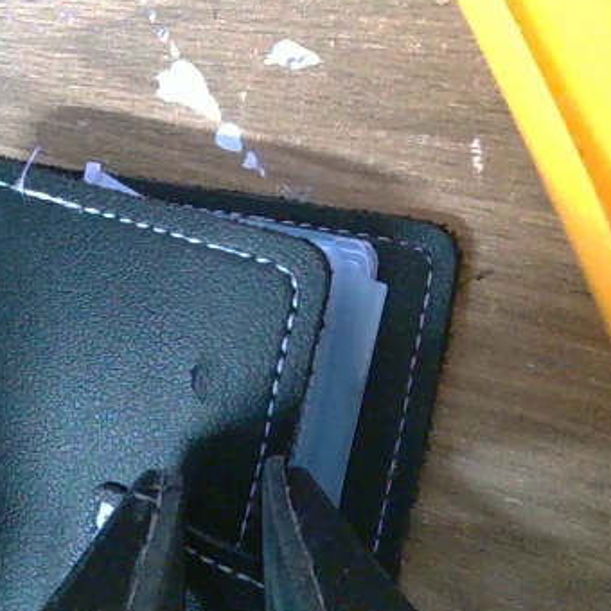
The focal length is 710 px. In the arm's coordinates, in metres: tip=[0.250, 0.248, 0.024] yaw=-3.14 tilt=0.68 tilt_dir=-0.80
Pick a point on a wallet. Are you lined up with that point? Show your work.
Wallet: pixel (132, 335)
Spot straight below the gripper: (227, 508)
Gap right in the picture ≈ -0.014 m
Gap up in the picture ≈ 0.023 m
Picture right, in the arm's axes = (cos(yaw), sin(yaw)) = (cos(-3.14), sin(-3.14)) = (-1.000, -0.002)
Picture up, in the arm's axes = (-sin(yaw), cos(yaw)) = (0.002, -1.000)
Move = gap right × picture right + gap up × picture up = -0.014 × (-1.000, -0.002) + 0.023 × (0.002, -1.000) = (0.014, -0.023) m
New position = tip + move = (0.250, 0.248) + (0.014, -0.023) = (0.264, 0.225) m
Length of the move = √(0.014² + (-0.023)²) = 0.027 m
Lined up (within 0.02 m)? 0.027 ≥ 0.02, so no
